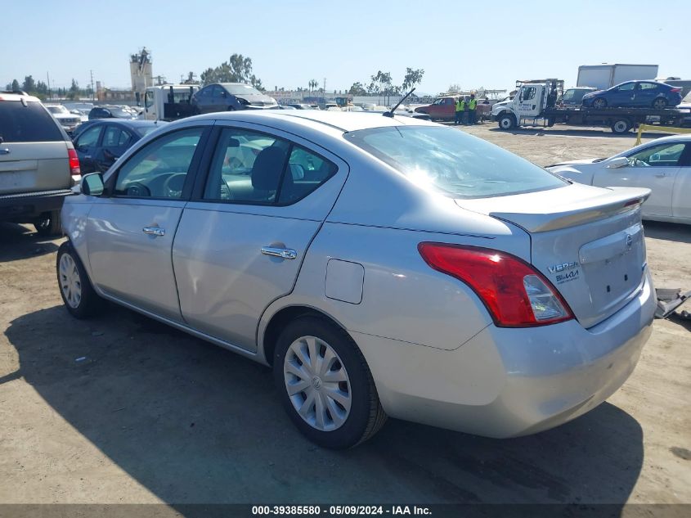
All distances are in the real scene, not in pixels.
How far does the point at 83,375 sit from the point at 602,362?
10.9 ft

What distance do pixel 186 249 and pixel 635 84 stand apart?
105 feet

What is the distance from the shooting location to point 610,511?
104 inches

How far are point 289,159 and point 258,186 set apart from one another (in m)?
0.27

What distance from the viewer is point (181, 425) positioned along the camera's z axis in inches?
134

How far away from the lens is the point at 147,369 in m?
4.13

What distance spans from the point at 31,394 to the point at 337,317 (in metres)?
2.29

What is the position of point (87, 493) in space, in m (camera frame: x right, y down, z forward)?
(-1.25, 1.13, 2.81)

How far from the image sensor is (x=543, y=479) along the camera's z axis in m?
2.89

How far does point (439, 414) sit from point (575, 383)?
1.99 feet

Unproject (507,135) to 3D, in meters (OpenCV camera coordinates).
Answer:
(8.48, -6.47, 30.39)

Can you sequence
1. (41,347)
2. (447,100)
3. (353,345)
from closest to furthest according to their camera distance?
(353,345) < (41,347) < (447,100)

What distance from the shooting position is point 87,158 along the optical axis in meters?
10.3

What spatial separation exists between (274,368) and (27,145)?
5.64 meters

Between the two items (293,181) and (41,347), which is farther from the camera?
(41,347)

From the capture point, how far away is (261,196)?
338cm

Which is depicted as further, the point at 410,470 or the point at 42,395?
the point at 42,395

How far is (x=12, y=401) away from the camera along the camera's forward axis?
369 centimetres

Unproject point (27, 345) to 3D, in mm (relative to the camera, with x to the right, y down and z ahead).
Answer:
(-2484, 677, 4531)

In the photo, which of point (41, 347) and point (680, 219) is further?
point (680, 219)

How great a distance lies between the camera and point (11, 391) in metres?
3.81

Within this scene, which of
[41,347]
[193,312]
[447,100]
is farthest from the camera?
[447,100]

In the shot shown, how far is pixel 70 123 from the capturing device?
2777 centimetres
